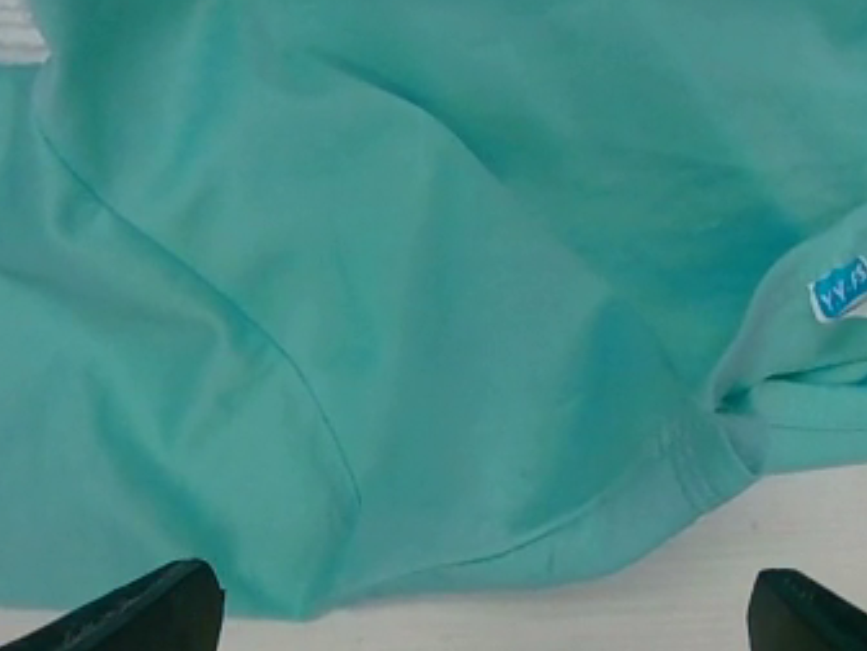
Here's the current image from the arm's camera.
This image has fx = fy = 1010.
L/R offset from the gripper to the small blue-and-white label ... right 10.0 cm
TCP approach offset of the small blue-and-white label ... 14.2 cm
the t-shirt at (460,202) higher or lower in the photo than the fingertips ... higher
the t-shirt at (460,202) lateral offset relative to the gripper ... left 1.1 cm
